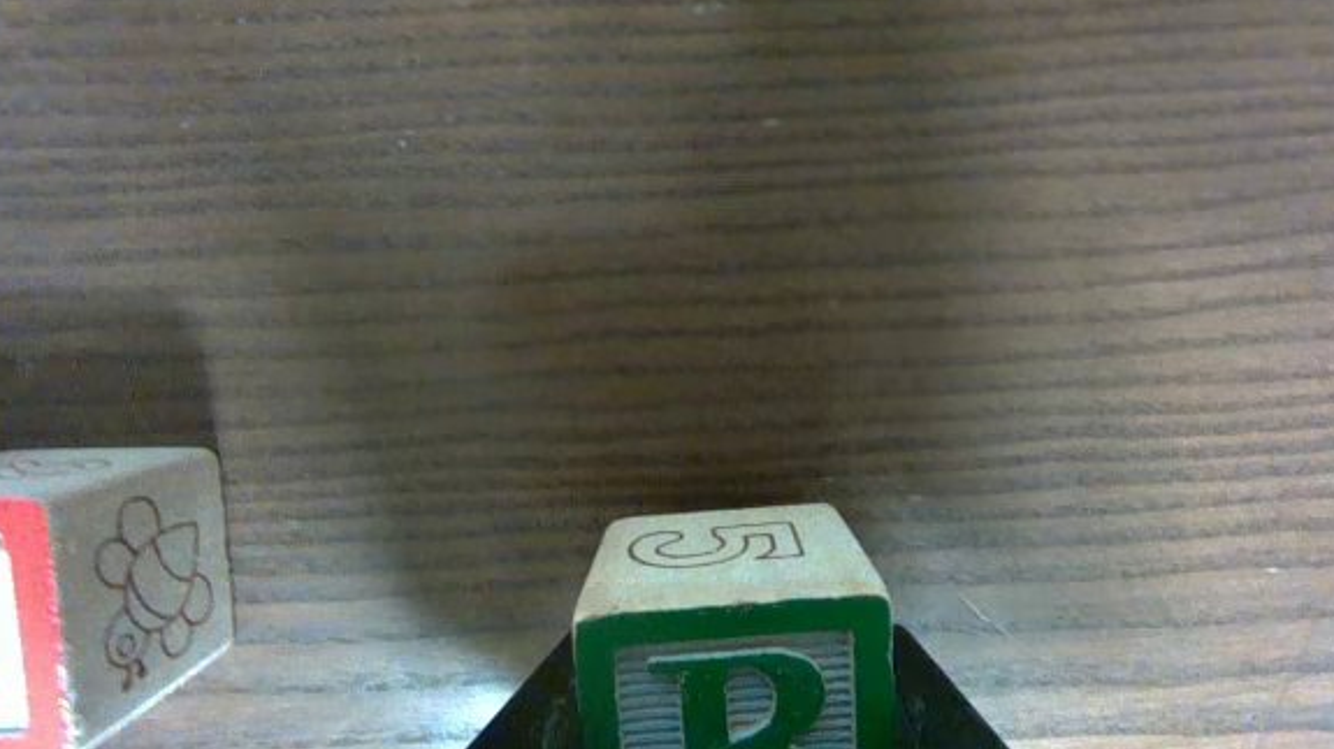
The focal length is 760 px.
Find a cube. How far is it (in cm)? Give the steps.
Location: (734, 611)
Edge pixels: (576, 663), (889, 663)
Span in pixels = 889 - 576 = 313 px
True span ≈ 3.0 cm
Depth = focal length · true span / span in pixels = 760 · 3.0 / 313 = 7.3 cm
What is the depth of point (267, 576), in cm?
10.9
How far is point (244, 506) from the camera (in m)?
0.108
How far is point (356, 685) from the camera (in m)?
0.112
